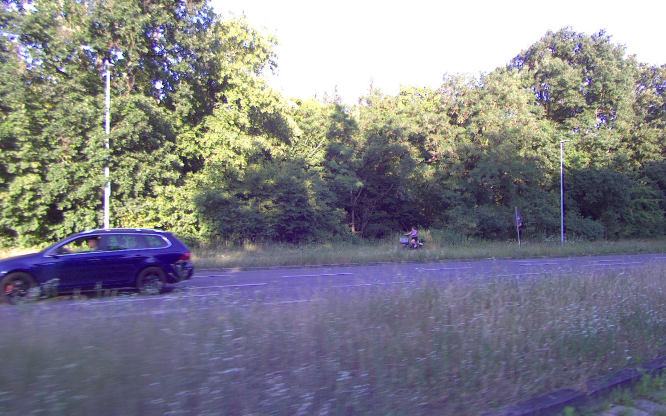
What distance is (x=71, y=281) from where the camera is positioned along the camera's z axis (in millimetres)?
8416

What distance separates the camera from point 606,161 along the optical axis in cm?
4143

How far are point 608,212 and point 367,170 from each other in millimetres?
22534

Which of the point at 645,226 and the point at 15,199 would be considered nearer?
the point at 15,199

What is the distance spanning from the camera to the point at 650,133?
47.9m

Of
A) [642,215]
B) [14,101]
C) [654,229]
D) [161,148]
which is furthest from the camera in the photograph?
[654,229]

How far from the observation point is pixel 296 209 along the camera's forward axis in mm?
24371

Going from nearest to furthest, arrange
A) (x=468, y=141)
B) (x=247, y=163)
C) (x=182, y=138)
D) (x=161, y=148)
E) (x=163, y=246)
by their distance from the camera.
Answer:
1. (x=163, y=246)
2. (x=161, y=148)
3. (x=182, y=138)
4. (x=247, y=163)
5. (x=468, y=141)

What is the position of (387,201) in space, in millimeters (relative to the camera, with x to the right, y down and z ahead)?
(5157, -545, 40416)

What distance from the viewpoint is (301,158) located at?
31.1 metres

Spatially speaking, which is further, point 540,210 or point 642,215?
point 642,215

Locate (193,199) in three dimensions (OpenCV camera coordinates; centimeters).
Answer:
(-718, -42, 2109)

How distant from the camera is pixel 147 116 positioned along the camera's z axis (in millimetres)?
21779

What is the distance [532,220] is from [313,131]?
67.5 feet

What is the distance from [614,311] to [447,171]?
36.9m

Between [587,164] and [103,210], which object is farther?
[587,164]

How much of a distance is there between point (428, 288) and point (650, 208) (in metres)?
46.1

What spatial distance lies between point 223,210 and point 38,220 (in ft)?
28.6

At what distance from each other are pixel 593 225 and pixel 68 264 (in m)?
42.1

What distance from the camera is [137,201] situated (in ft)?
65.3

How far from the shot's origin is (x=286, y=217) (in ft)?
82.7

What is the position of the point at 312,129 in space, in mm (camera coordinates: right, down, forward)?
(-1622, -5891, 32540)

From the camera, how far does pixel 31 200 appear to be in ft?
59.3
